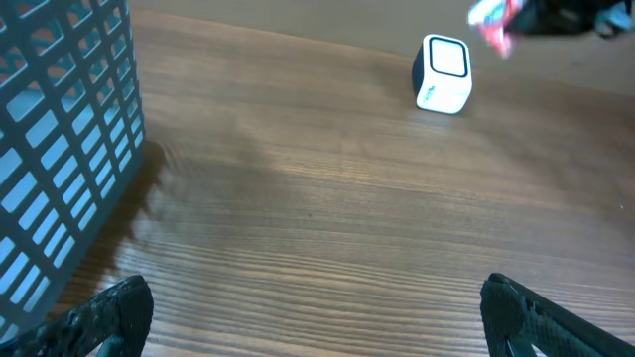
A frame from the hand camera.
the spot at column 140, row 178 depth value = 39.1 cm
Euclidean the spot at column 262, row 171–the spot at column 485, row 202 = 32.1 cm
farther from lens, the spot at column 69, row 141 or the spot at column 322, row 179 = the spot at column 322, row 179
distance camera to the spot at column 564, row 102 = 68.6 cm
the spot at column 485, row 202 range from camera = 46.2 cm
